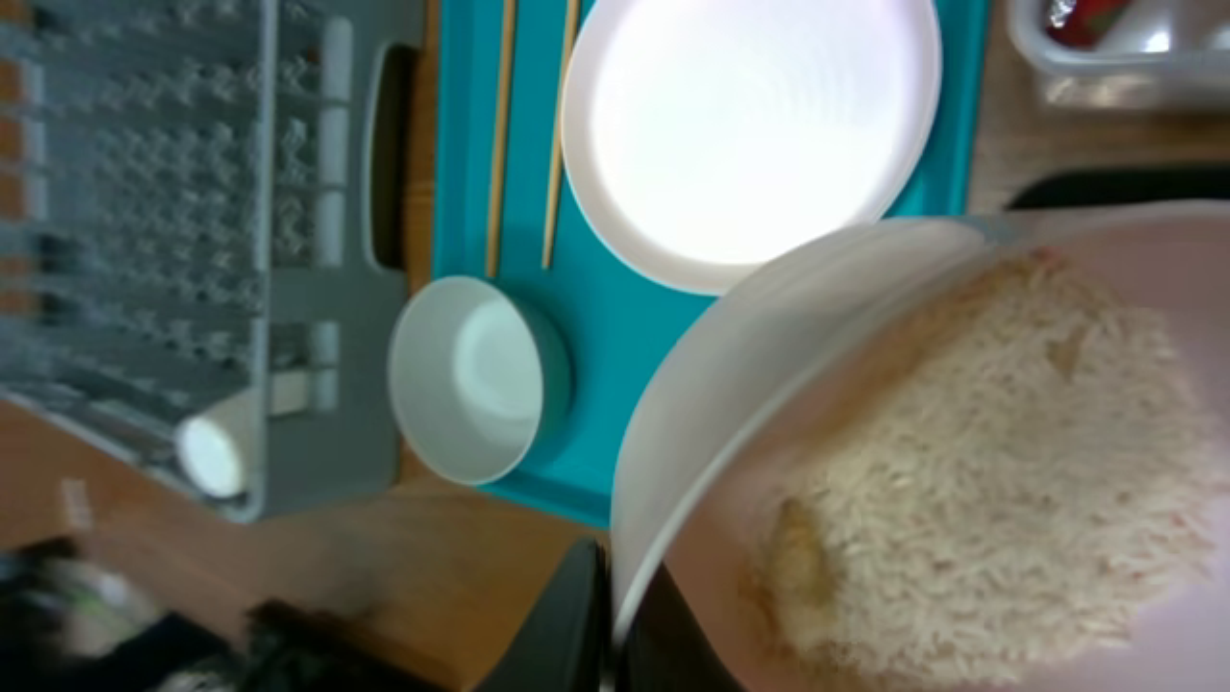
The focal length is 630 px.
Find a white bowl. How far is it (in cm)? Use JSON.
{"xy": [481, 371], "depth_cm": 40.9}
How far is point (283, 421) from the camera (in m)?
0.39
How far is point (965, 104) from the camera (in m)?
0.26
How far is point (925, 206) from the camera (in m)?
0.27
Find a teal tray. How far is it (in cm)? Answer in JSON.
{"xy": [621, 316], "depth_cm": 35.7}
